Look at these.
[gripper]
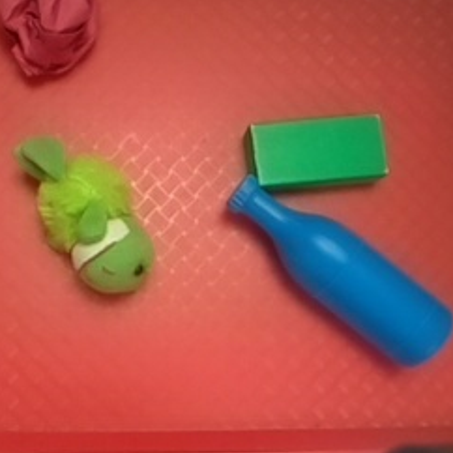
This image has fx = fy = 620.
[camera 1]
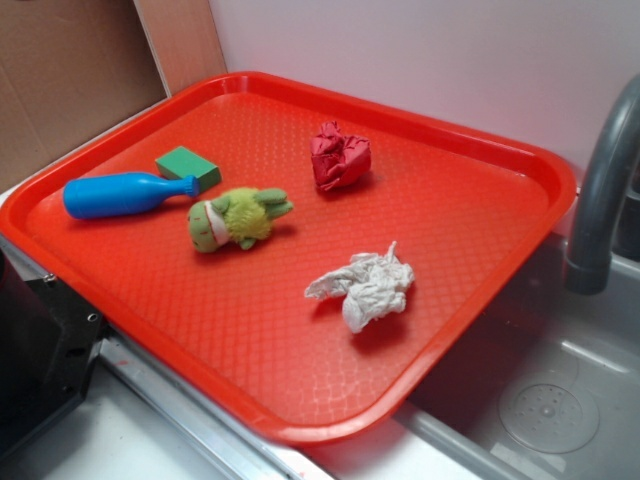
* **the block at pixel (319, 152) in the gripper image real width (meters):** 0.031
